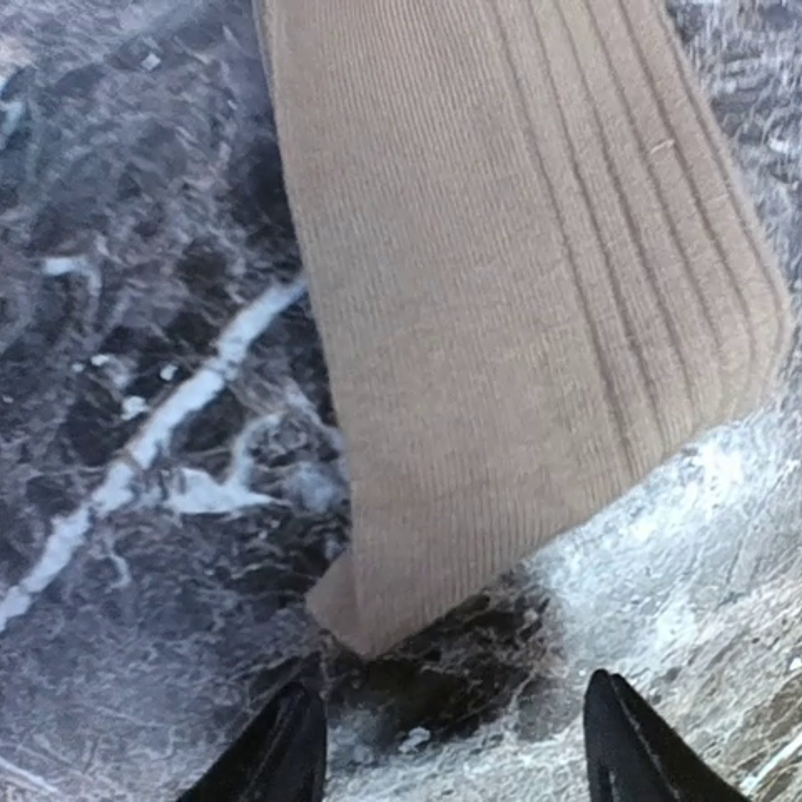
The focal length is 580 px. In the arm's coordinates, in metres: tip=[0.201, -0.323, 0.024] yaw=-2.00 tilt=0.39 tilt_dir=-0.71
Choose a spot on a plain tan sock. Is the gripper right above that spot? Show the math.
Plain tan sock: pixel (550, 296)
Spot straight below the gripper: (443, 658)
Error right in the image: about 0.021 m
Error up in the image: about 0.070 m
Image right, in the arm's axes = (cos(yaw), sin(yaw)) = (cos(-2.00), sin(-2.00)) = (-0.416, -0.909)
Image up, in the arm's axes = (-sin(yaw), cos(yaw)) = (0.909, -0.416)
Move = error right * image right + error up * image up = 0.021 * (-0.416, -0.909) + 0.070 * (0.909, -0.416) = (0.055, -0.048) m
Goal = tip + move = (0.201, -0.323) + (0.055, -0.048) = (0.256, -0.371) m
Length of the move = sqrt(0.055^2 + (-0.048)^2) = 0.073 m
Lined up (within 0.02 m)? 0.073 >= 0.02, so no
